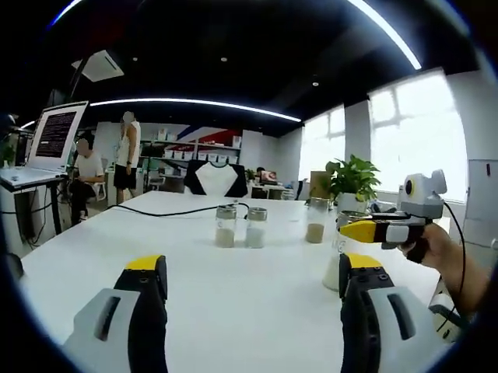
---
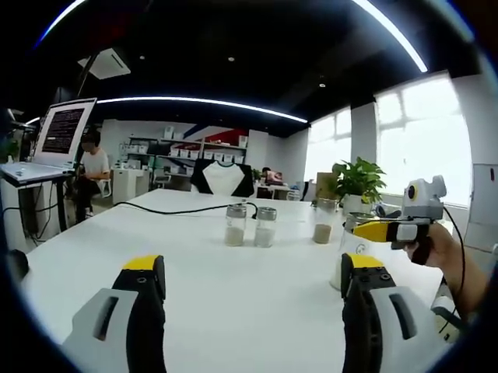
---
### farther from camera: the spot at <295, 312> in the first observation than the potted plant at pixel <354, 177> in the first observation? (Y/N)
N.

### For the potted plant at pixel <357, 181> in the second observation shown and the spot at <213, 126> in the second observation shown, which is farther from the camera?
The spot at <213, 126> in the second observation shown.

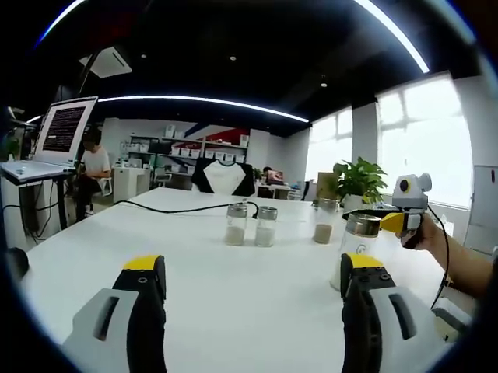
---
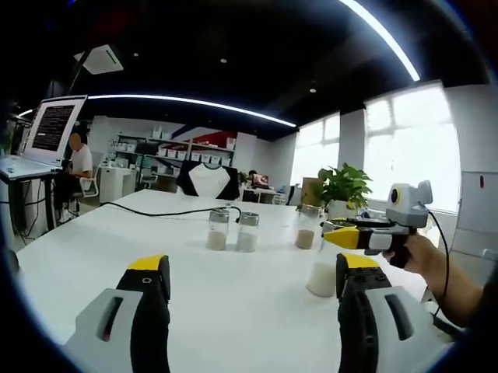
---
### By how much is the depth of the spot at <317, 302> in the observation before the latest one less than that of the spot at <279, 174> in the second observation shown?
132.4 inches.

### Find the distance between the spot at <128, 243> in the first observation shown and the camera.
Approximately 9.7 inches.

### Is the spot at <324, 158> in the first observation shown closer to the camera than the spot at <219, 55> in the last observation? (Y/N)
N.

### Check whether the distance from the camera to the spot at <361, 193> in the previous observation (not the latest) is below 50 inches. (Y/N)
Y.

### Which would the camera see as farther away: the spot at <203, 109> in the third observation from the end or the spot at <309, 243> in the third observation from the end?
The spot at <203, 109> in the third observation from the end.

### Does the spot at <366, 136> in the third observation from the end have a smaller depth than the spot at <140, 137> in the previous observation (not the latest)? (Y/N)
Y.

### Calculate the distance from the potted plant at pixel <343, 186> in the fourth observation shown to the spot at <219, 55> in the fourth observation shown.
Approximately 96.9 inches.

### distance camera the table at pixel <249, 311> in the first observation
Approximately 6.0 inches.

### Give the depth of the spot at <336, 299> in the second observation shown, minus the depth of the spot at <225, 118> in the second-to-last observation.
-188.9 inches.

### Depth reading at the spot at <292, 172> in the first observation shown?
Approximately 179.9 inches.

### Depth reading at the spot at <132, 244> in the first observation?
Approximately 9.9 inches.

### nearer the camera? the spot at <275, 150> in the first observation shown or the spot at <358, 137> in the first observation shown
The spot at <358, 137> in the first observation shown.

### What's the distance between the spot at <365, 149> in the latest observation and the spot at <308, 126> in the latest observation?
Approximately 77.5 inches.

